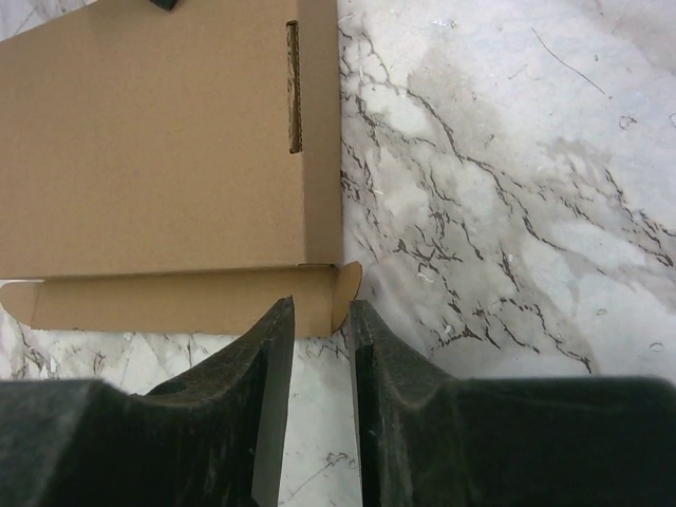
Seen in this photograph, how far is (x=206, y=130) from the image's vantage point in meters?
0.17

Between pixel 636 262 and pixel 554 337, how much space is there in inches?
1.42

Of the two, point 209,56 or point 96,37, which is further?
point 96,37

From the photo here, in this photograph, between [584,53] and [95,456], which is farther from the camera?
[584,53]

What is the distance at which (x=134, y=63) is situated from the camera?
0.601 ft

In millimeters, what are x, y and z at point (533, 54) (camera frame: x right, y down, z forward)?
(70, -73, 149)

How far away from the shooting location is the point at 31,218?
20.9 centimetres

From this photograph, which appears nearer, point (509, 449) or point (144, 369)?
point (509, 449)

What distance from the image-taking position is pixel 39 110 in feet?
0.69

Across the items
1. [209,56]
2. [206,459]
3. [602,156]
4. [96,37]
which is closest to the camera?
[206,459]

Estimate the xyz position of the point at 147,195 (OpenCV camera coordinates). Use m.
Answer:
(-0.083, -0.026, 0.178)

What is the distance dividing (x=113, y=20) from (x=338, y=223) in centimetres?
14.2

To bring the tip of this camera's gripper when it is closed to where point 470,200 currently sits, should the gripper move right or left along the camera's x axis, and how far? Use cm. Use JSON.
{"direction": "right", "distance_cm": 5.6}

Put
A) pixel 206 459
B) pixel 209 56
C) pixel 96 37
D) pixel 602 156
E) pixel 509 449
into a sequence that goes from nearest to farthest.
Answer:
1. pixel 509 449
2. pixel 206 459
3. pixel 602 156
4. pixel 209 56
5. pixel 96 37

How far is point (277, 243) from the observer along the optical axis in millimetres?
151

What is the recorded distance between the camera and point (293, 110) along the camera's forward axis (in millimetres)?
151

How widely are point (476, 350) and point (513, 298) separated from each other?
2.3 cm

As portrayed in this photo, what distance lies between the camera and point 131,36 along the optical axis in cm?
18.4

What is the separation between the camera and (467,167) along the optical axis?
6.20 inches

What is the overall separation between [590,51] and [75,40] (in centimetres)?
22.6

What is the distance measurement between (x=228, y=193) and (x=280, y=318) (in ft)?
0.21

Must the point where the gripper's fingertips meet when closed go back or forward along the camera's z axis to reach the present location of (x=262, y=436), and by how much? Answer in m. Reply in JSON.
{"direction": "back", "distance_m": 0.064}

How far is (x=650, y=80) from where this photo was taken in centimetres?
13.5

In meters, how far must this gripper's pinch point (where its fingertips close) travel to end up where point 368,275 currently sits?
0.03

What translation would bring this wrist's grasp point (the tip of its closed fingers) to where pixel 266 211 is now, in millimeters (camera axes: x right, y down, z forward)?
(-20, -34, 4)

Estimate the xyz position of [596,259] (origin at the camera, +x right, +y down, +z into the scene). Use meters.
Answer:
(0.087, 0.001, 0.140)
